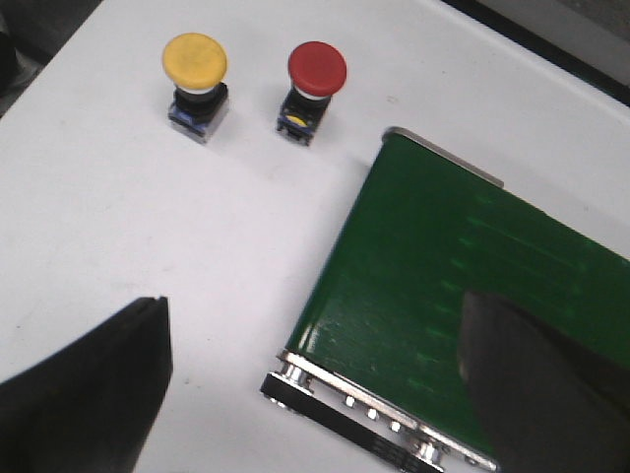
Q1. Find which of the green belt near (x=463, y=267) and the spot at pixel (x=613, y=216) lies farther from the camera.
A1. The spot at pixel (x=613, y=216)

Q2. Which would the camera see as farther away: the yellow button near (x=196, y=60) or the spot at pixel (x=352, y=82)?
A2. The spot at pixel (x=352, y=82)

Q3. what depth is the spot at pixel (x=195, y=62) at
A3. 29.2 centimeters

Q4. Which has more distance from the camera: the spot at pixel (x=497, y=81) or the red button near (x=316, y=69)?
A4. The spot at pixel (x=497, y=81)

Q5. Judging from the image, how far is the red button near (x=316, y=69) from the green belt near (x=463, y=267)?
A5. 15.2 centimeters

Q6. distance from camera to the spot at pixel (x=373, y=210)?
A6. 29.1 centimeters

